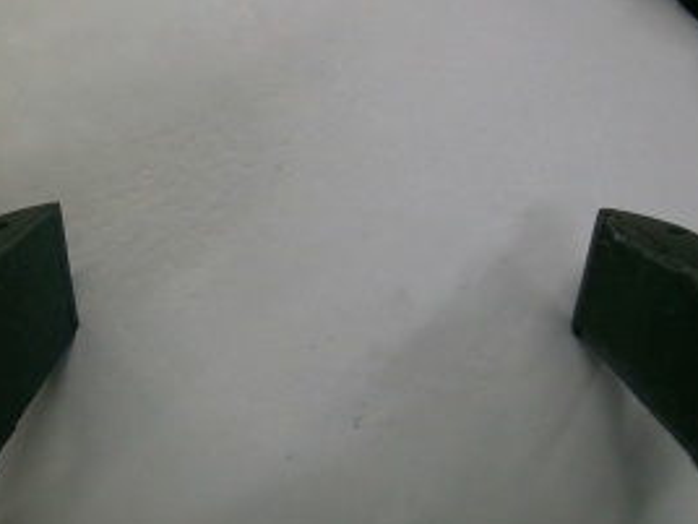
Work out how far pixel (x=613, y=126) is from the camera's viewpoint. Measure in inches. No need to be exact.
I'd estimate 5 inches.
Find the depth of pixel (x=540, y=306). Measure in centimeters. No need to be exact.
Maybe 10 centimeters.
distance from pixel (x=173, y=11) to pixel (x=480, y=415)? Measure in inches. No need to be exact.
~4 inches
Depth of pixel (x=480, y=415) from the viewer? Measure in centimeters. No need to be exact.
I'd say 10 centimeters.
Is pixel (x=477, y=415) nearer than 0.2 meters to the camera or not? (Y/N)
Y
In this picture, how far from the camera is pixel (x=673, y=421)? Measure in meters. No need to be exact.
Its depth is about 0.08 meters.
